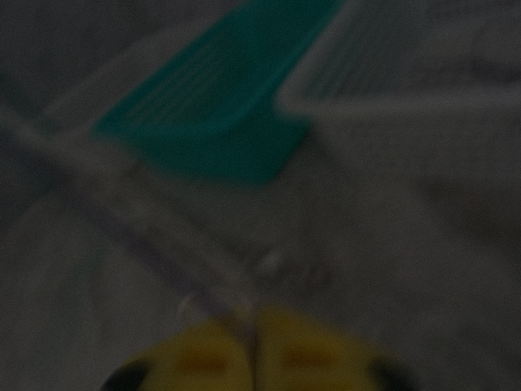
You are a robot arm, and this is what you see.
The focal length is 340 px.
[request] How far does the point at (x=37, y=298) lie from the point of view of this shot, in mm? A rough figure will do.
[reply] That's 394 millimetres.
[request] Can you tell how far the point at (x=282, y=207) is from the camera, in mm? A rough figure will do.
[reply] The point at (x=282, y=207) sits about 337 millimetres away.
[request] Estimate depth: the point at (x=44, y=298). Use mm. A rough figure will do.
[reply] About 388 millimetres from the camera.
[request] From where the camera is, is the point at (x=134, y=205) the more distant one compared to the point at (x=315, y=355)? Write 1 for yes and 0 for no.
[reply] 1
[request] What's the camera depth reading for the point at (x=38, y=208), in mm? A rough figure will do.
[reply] It's about 583 millimetres away.
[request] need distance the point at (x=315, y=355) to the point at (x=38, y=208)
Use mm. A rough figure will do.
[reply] Looks like 645 millimetres.
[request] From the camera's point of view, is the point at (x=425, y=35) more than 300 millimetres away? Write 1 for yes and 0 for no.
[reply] 1
